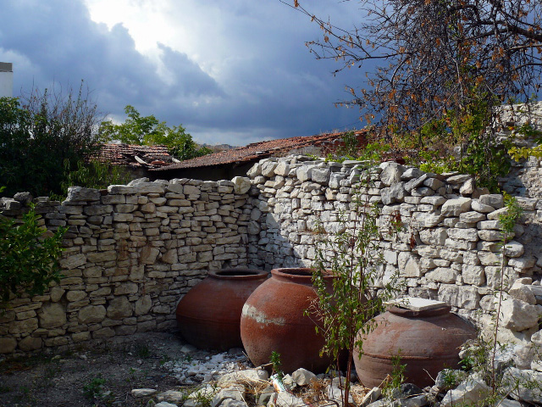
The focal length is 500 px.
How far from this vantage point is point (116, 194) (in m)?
6.53

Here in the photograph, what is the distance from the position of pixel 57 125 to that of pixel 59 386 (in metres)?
7.06

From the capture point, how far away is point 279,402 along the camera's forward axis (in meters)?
4.39

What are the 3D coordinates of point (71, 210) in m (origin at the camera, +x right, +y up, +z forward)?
(-2.48, -0.09, 6.18)

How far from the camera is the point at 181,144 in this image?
1598 centimetres

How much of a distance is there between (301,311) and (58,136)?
792cm

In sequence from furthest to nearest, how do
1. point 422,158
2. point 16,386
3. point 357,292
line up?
point 422,158 > point 16,386 > point 357,292

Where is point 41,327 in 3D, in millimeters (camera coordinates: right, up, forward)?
(-2764, -1497, 6000)

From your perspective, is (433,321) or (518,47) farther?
(518,47)

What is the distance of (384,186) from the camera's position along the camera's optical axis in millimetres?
5766

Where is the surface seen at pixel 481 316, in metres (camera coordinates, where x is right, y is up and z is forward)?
(1.99, -1.07, 4.70)

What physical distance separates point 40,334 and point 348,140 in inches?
223

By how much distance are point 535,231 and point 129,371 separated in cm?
451

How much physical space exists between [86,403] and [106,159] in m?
7.72

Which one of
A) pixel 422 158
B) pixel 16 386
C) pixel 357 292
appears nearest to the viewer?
pixel 357 292

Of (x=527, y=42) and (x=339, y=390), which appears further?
(x=527, y=42)

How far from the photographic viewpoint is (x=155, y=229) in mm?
6789

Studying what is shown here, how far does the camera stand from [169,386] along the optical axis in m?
5.27

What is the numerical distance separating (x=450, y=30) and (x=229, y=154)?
6696 mm

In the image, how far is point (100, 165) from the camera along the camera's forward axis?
1036 cm

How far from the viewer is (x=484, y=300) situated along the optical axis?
15.3 ft

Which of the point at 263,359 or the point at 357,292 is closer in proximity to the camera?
the point at 357,292

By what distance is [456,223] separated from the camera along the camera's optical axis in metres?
5.00
